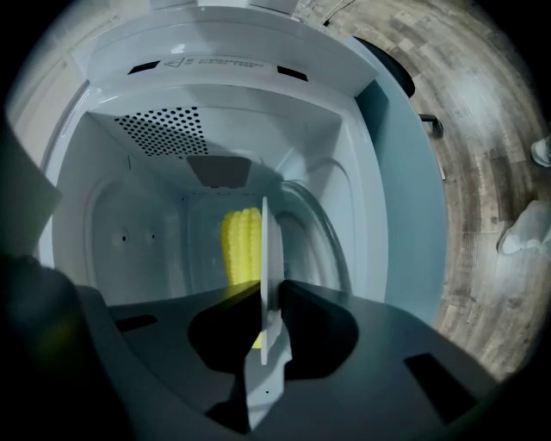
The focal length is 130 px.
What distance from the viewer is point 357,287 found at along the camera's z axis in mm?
68

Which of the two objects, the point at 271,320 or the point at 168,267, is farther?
the point at 168,267

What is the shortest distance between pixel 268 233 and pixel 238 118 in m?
0.09

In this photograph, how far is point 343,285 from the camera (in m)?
0.08

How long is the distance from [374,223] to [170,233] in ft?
0.94

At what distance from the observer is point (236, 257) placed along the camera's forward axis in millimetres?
112

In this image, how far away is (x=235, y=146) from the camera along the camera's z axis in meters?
0.11

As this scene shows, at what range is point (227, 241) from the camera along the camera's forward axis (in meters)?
0.12

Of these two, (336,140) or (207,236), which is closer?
(336,140)

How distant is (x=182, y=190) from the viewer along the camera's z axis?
0.713 feet

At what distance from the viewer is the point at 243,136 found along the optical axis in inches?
3.79

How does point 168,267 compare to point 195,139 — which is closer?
point 195,139

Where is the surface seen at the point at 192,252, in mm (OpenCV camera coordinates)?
(-184, 75, 253)

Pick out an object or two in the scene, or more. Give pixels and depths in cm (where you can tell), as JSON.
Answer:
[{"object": "corn", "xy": [238, 245], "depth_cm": 11.4}, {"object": "open microwave", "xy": [138, 225]}, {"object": "thin white plate", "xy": [264, 245], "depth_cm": 9.5}]

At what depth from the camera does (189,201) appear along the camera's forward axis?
0.25 m

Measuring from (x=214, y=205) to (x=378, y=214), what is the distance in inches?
11.14

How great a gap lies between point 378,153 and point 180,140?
0.559ft

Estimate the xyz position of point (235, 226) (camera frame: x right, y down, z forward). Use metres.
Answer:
(-0.037, 0.008, 0.116)
